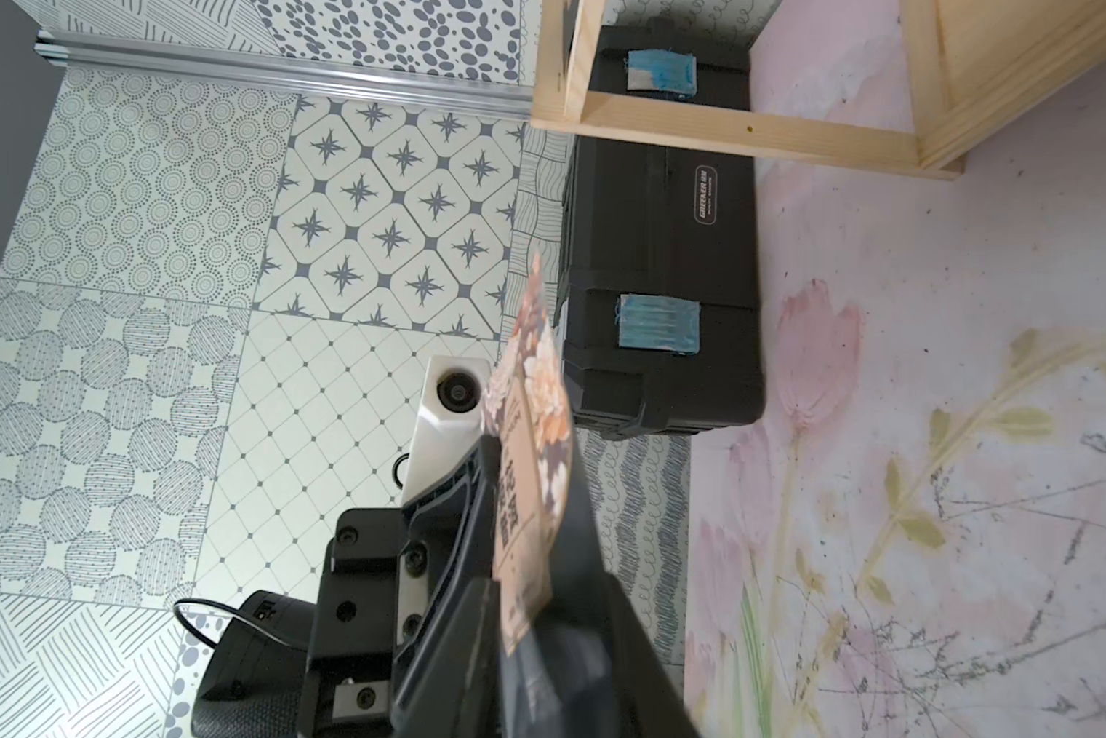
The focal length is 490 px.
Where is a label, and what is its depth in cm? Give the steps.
Position in the image: (704, 178)
Endpoints: (704, 224), (706, 165)
Size in the image = sqrt((706 - 704)**2 + (224 - 165)**2) = 59 px
True size ~ 5.9 cm
Depth = focal length * true size / size in the image = 490 * 5.9 / 59 = 49.0 cm
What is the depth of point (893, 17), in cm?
32.1
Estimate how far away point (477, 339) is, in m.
0.666
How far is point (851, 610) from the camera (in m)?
0.307
